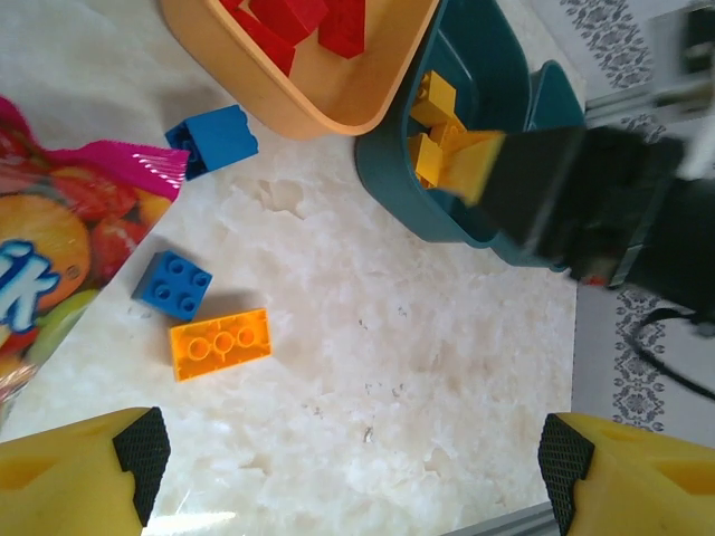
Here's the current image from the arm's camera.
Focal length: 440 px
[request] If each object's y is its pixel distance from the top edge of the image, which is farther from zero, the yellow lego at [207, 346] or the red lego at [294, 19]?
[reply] the yellow lego
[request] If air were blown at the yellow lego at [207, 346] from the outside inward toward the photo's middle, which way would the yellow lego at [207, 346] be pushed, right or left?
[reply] right
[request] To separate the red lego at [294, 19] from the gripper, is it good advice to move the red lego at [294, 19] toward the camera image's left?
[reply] yes
